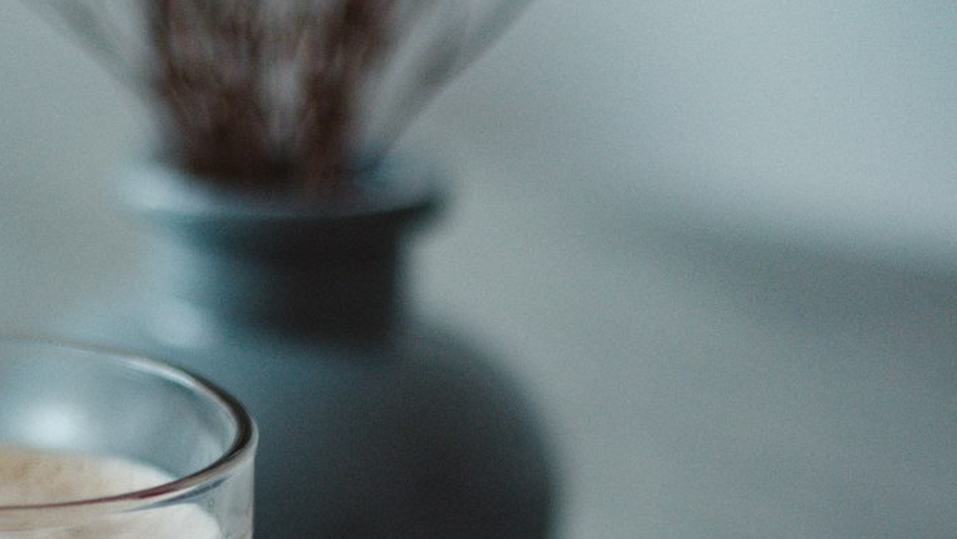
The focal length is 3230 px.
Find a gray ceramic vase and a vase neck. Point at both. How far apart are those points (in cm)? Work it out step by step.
Gray ceramic vase: at (348, 434), depth ≈ 60.4 cm
Vase neck: at (282, 254), depth ≈ 60.8 cm
Offset in the image plane ≈ 3.6 cm
Depth offset = 60.8 - 60.4 = 0.4 cm
Total distance = √(offset in the image plane² + depth offset²) = √(3.6² + 0.4²) = 3.6 cm
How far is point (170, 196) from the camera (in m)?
0.61
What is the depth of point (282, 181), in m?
0.63
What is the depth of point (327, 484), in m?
0.60
